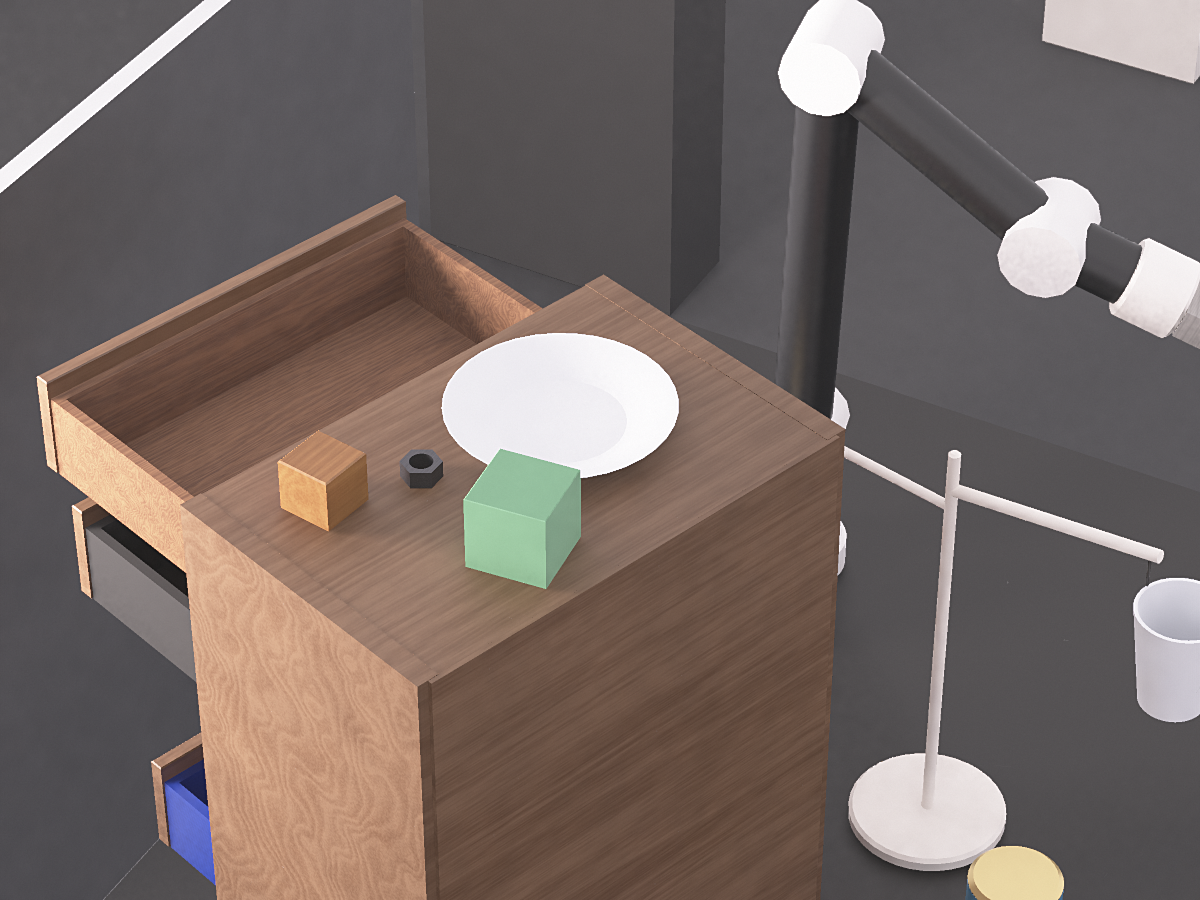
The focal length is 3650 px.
Depth reading at the plate at [561, 402]?
Answer:
approx. 2.56 m
Measure how far the plate at [561, 402] and the cup at [1168, 649] are from each other.
Answer:
approx. 0.49 m
What's the distance to the cup at [1168, 649] from the camera position?
Answer:
approx. 2.68 m
Report the depth value at the nut at [421, 468].
Answer:
approx. 2.51 m
